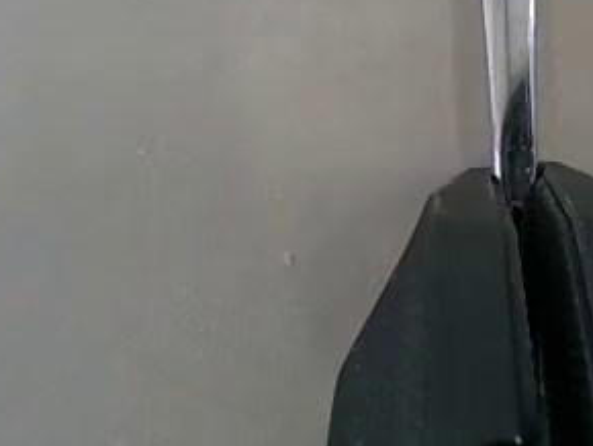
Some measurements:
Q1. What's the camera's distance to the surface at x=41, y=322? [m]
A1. I'd estimate 0.11 m.

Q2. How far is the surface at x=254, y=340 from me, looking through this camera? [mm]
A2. Approximately 104 mm.

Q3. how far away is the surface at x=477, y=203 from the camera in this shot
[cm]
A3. 8 cm.

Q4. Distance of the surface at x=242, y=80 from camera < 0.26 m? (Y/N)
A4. Y

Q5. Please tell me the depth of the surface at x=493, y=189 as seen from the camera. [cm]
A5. Somewhere near 8 cm.

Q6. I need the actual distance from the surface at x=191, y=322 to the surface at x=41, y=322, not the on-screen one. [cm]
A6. Best guess: 2 cm.

